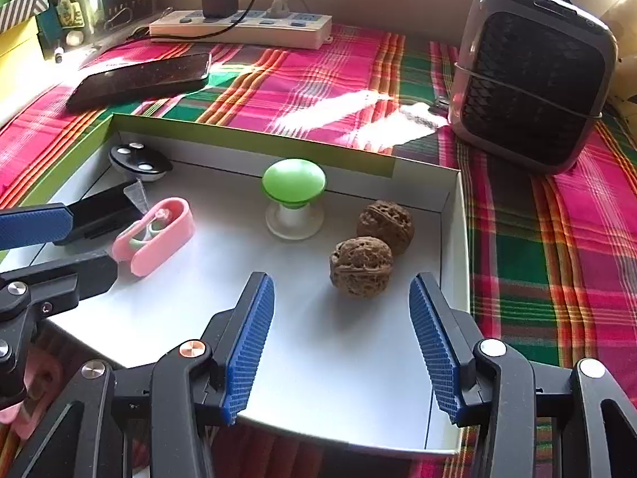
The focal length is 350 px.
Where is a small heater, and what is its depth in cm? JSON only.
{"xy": [534, 67], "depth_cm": 20.4}
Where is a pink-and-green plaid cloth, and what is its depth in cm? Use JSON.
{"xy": [585, 262], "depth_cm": 19.2}
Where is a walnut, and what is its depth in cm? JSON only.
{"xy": [361, 262], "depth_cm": 15.1}
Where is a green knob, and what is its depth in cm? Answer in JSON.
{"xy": [292, 182], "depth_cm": 17.7}
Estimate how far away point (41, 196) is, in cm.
15.7
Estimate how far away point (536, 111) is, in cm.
21.9
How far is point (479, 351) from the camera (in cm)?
7.4
